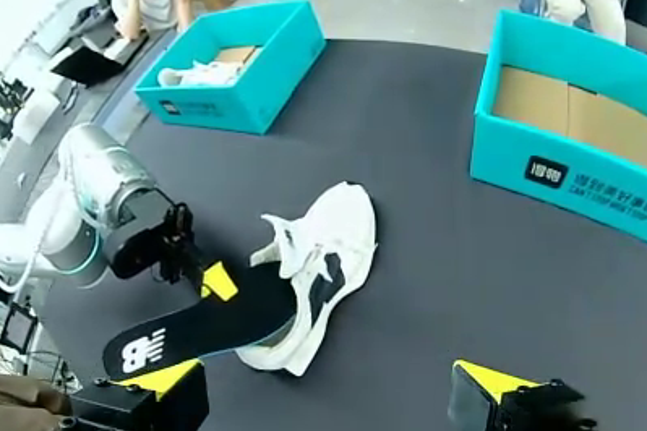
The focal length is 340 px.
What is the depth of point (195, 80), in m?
0.659
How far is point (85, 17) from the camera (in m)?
2.683
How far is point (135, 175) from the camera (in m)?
0.392
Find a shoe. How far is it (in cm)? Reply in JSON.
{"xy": [325, 250], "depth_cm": 42.6}
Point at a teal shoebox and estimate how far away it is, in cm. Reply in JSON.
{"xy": [584, 120], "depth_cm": 45.9}
